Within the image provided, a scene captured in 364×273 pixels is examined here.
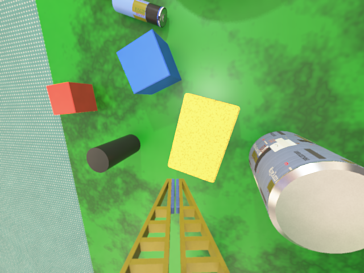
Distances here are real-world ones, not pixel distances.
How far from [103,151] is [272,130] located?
0.22m

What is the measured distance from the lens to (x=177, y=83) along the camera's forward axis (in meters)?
0.22

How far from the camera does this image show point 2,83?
1.44 meters

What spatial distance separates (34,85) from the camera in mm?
1343

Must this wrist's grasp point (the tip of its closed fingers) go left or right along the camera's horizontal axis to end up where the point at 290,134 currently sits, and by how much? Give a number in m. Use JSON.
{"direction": "right", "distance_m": 0.130}

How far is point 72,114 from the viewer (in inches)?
11.19

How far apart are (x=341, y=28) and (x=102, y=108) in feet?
1.07

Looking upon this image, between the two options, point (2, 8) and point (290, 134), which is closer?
point (290, 134)

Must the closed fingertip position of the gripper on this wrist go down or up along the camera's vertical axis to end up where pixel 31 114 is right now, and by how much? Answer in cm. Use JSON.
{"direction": "up", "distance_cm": 23.8}

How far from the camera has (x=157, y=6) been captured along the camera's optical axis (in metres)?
0.19

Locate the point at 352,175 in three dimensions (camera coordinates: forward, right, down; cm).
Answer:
(9.8, 10.8, 2.5)

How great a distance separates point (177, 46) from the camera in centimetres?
21.1

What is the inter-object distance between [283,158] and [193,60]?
161 millimetres

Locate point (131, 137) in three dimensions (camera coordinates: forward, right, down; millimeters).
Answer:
(247, -81, 2)

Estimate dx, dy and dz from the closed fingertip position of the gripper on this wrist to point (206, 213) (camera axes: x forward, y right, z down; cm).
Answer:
(13.8, 4.6, 9.4)

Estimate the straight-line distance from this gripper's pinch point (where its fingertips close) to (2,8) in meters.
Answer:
2.10

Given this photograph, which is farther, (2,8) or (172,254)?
(2,8)

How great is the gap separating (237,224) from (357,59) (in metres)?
0.26

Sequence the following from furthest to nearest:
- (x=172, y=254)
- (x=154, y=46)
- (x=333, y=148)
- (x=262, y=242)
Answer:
1. (x=172, y=254)
2. (x=262, y=242)
3. (x=333, y=148)
4. (x=154, y=46)

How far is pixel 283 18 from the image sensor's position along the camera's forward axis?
0.574 feet

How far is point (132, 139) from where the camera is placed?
0.808 ft

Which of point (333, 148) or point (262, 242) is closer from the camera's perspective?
point (333, 148)

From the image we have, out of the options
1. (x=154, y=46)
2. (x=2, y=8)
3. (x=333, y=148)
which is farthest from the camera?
(x=2, y=8)

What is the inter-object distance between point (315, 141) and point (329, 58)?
0.10 metres

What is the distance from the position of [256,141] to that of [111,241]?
361mm

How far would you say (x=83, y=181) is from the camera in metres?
0.32

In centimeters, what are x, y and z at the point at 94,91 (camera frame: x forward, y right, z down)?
(26.1, -14.8, -7.5)
